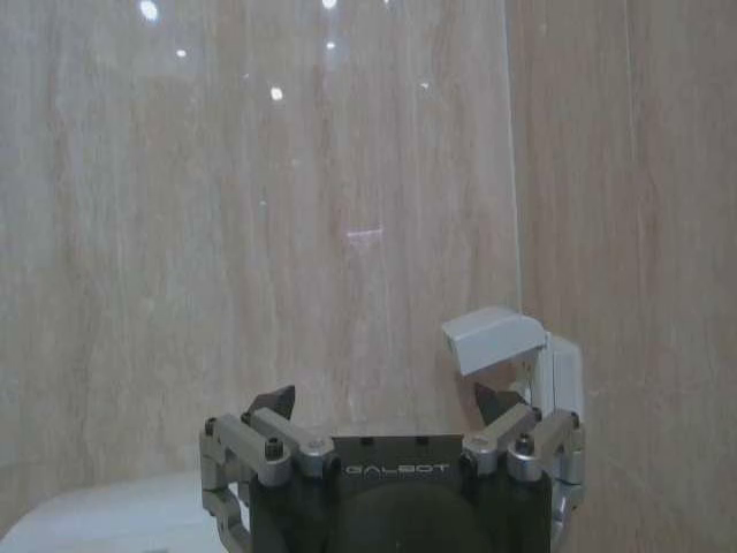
What distance is the point at x=635, y=489 from the camera at? Measure in metres. Answer: 0.39 m
What distance is the point at x=423, y=44 from the camera at? Measure in metres. Answer: 0.55 m
What distance is the point at x=668, y=464 from the camera at? Measure in metres. Answer: 0.34 m
What distance is the point at x=560, y=272 from the camera at? Measure in metres. Answer: 0.48 m
What distance is the point at x=675, y=96 from the camera at? Measure in metres. Answer: 0.31 m
What distance is the point at x=462, y=396 from the camera at? Measure in metres. Answer: 0.54 m
Work out how far the point at x=667, y=101 is from the camera's viewpoint. Measure in metres. Answer: 0.32 m
